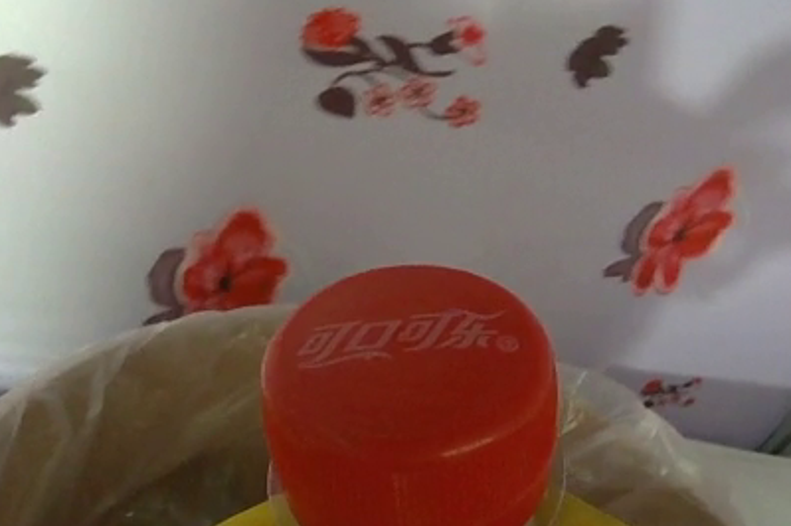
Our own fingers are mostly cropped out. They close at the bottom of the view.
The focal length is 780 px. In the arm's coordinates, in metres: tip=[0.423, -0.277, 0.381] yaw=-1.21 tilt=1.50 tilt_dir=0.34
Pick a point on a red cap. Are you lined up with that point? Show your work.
Red cap: pixel (410, 410)
Where the gripper would land, going straight down: (418, 503)
Gap right in the image ≈ -0.012 m
Gap up in the image ≈ -0.014 m, after correcting for the viewing angle (in raw pixels, the point is above the landing spot)
Image right, in the arm's axes = (cos(yaw), sin(yaw)) = (cos(-1.21), sin(-1.21)) = (0.353, -0.936)
Image up, in the arm's axes = (-sin(yaw), cos(yaw)) = (0.936, 0.353)
Move = gap right · image right + gap up · image up = -0.012 · (0.353, -0.936) + (-0.014) · (0.936, 0.353) = (-0.017, 0.006) m
New position = tip + move = (0.423, -0.277) + (-0.017, 0.006) = (0.406, -0.271) m
Distance to move = √((-0.017)² + 0.006²) = 0.018 m
Lined up (within 0.02 m)? 0.018 < 0.02, so yes
